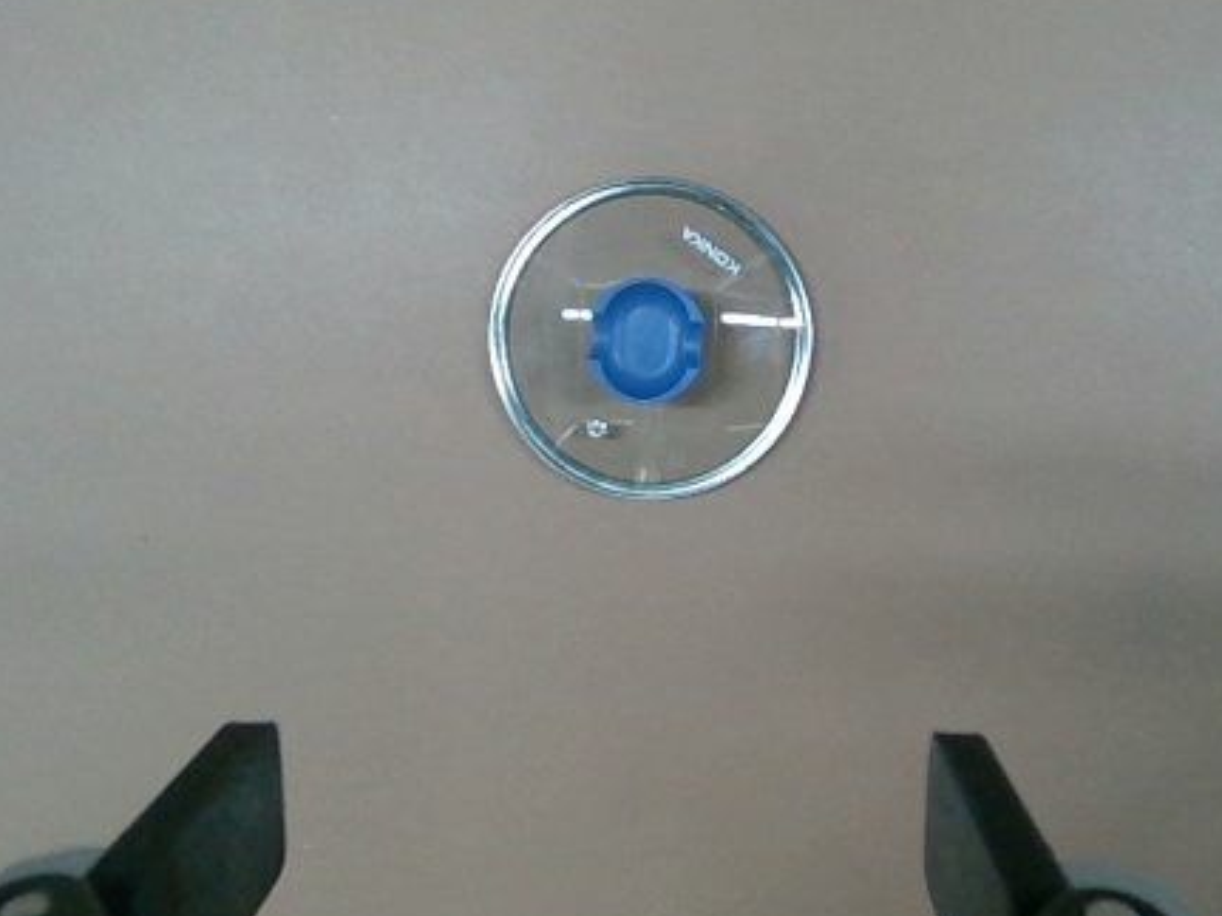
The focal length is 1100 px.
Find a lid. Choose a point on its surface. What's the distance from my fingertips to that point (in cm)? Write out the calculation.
Where the fingertips would meet: pixel (606, 796), depth: about 16.4 cm
Lid: pixel (650, 313), depth: about 53.8 cm
Ahead = object depth - fingertip depth = 53.8 - 16.4 = 37.4 cm
Right of the fingertips: about -0.2 cm
Down from the fingertips: about -9.5 cm
Total distance = sqrt(ahead^2 + right^2 + down^2) = sqrt(37.4^2 + (-0.2)^2 + (-9.5)^2) = 38.6 cm
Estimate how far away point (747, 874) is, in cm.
61.1
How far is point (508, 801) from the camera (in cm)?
61.3
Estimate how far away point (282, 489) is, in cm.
60.8
